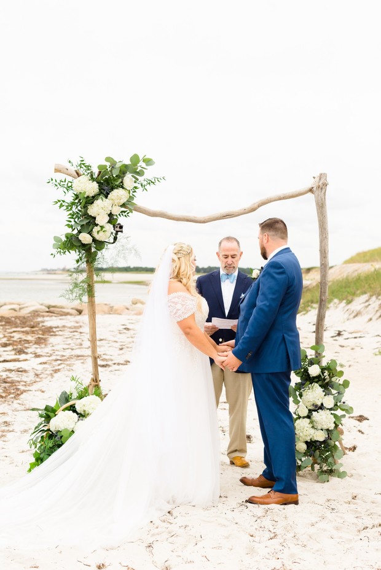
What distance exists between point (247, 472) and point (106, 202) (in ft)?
9.90

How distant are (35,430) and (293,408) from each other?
4.18m

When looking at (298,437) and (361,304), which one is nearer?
(298,437)

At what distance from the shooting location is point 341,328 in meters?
15.2

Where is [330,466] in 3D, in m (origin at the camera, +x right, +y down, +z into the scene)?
(1.35, 1.74, 4.71)

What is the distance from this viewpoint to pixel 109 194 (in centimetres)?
479

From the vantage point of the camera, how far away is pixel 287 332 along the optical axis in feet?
13.2

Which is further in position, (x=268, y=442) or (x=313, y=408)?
(x=313, y=408)

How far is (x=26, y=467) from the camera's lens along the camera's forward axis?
4.98m

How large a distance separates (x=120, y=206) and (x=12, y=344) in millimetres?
9431

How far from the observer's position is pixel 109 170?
15.8 feet

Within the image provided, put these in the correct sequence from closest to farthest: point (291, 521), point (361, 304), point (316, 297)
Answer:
point (291, 521) < point (361, 304) < point (316, 297)

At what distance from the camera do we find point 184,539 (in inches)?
132

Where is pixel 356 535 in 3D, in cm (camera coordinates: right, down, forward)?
(120, 181, 354)

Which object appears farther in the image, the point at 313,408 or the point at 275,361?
the point at 313,408

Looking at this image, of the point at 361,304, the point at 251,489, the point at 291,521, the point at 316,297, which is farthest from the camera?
the point at 316,297

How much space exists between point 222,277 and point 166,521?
2.66 metres

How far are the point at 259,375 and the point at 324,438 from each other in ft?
4.05

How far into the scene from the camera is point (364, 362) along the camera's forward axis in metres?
10.8

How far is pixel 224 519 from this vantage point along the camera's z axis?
3.67 metres

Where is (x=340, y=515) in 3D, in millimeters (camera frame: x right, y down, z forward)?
(1184, 1816, 3863)

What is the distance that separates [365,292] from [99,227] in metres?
13.8

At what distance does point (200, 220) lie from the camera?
5.42 meters
